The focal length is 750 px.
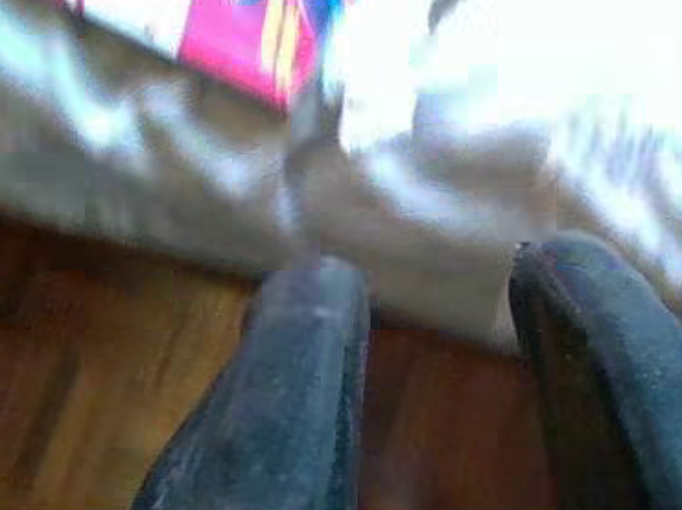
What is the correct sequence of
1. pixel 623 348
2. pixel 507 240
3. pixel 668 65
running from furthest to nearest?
pixel 507 240 → pixel 668 65 → pixel 623 348

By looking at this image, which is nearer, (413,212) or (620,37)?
(620,37)

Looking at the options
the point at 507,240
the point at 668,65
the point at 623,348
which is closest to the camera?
the point at 623,348

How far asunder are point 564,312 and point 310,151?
255 millimetres

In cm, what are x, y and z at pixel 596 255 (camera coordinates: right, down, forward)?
(3.0, 0.0, 8.3)

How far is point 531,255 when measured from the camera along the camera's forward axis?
0.094 meters

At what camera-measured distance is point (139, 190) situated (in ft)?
1.202

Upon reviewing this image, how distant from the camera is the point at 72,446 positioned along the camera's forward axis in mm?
830

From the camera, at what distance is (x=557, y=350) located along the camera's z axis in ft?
0.265

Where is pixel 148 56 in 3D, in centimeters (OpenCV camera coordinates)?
(-8.1, -8.5, 32.5)

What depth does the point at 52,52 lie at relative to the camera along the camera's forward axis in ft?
1.107

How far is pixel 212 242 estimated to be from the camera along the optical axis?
15.15 inches

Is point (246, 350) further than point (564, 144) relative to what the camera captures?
No

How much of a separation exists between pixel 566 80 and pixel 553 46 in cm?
1.5

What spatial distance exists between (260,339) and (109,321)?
80.6 cm

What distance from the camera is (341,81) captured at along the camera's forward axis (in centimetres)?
30.6

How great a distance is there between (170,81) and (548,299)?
10.72 inches

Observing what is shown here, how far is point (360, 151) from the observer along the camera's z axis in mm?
321

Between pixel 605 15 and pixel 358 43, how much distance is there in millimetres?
104

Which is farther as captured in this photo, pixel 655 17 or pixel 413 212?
pixel 413 212

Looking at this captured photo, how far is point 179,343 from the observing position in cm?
81.1

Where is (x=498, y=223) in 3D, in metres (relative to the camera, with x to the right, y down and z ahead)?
(0.070, -0.014, 0.324)

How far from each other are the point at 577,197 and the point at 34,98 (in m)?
0.241
